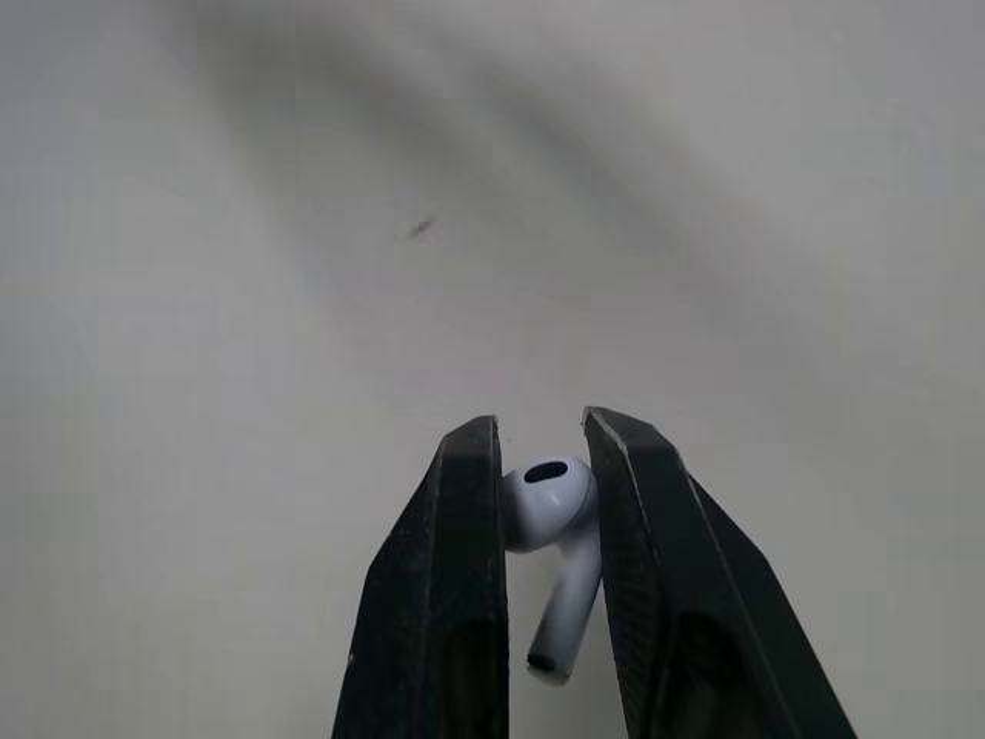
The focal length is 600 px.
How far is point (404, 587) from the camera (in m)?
0.065
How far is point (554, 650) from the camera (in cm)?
7.6
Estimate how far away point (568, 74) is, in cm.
21.7
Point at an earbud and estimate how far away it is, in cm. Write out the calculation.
Location: (548, 496)
Edges: (546, 459), (561, 684)
Size in the image = √((561 - 546)² + (684 - 459)²) = 225 px
Physical size ≈ 3.1 cm
Depth = focal length · physical size / size in the image = 600 · 3.1 / 225 = 8.3 cm
